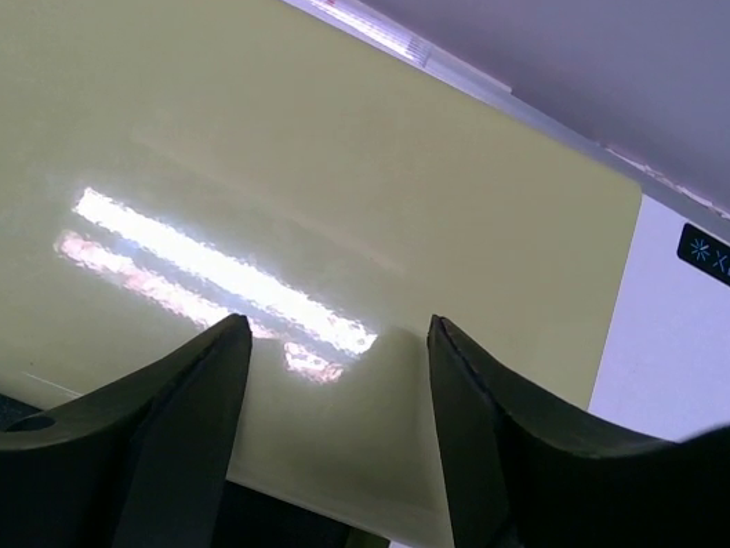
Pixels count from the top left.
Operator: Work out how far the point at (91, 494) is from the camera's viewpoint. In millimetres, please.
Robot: The point at (91, 494) sits about 63 millimetres away.
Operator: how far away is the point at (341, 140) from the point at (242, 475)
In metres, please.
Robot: Estimated: 0.102 metres.
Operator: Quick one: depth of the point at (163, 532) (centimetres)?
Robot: It's roughly 8.7 centimetres from the lens.
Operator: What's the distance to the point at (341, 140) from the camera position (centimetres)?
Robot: That's 16.7 centimetres.
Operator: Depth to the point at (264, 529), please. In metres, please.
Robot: Depth: 0.259 metres.
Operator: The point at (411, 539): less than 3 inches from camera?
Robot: nope
